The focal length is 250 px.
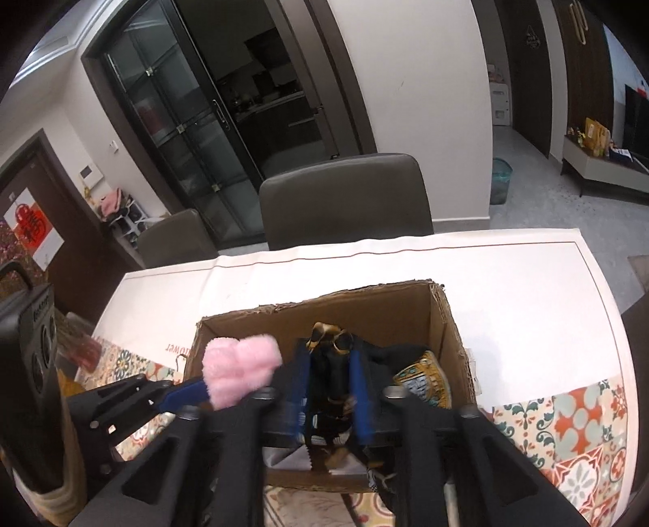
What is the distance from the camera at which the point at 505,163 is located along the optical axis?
122.4 cm

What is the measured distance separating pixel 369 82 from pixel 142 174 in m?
1.609

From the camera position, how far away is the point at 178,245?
0.648 meters

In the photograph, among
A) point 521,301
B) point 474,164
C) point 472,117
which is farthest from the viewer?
point 474,164

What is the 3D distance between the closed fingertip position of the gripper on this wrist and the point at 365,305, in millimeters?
84

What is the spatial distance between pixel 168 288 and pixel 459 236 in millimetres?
702

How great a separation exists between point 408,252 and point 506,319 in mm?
196

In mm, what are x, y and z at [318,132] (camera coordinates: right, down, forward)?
(-131, -1861, 2777)

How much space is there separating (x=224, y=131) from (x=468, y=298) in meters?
1.449

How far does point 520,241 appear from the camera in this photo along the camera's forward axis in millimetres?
338

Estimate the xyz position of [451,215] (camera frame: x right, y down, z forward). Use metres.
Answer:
(0.711, -0.367, 1.290)

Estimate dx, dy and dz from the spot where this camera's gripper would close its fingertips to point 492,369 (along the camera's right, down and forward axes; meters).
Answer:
(0.200, 0.074, 0.116)

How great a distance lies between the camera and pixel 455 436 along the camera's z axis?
63mm

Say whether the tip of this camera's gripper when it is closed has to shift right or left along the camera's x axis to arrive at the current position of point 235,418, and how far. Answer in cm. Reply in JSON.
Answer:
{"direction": "left", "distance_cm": 3.2}

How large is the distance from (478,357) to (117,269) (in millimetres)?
2355

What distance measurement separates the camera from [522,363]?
232mm

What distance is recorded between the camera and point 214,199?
163.0 centimetres

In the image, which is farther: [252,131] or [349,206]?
[252,131]

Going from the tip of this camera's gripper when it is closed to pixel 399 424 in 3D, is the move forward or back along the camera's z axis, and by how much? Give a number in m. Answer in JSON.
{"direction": "back", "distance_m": 0.060}

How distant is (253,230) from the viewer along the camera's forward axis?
183.7 cm

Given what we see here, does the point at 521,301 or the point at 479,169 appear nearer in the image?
the point at 521,301

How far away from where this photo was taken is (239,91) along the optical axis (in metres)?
2.680

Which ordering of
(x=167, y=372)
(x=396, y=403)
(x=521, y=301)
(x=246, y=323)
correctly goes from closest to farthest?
(x=396, y=403), (x=246, y=323), (x=521, y=301), (x=167, y=372)

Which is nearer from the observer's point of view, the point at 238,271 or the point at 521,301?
the point at 521,301

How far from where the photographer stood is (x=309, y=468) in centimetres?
19.4

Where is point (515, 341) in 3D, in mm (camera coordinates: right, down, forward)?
(245, 81, 252)

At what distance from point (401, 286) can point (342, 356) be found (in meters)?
0.097
